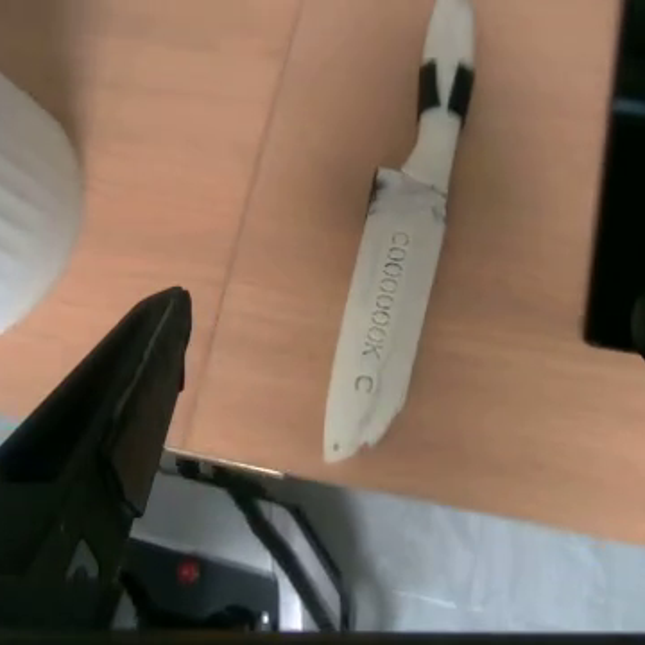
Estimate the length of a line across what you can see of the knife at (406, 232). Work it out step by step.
Actual size ≈ 4.1 cm
Opposite edges: (366, 224), (441, 240)
Size in pixels = √((441 - 366)² + (240 - 224)²) = 77 px
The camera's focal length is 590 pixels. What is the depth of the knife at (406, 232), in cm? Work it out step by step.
Depth = focal length × actual size / size in pixels = 590 × 4.1 / 77 = 31.4 cm
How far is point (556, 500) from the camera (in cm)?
28.5
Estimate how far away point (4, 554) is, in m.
0.07
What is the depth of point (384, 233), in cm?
30.6
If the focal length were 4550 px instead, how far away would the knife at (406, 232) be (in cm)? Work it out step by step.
Depth = focal length × actual size / size in pixels = 4550 × 4.1 / 77 = 242.3 cm
